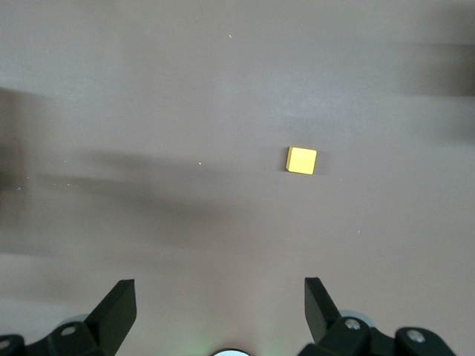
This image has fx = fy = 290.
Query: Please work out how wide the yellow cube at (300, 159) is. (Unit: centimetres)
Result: 5.7 cm
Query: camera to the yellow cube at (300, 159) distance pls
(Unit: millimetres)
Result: 585 mm
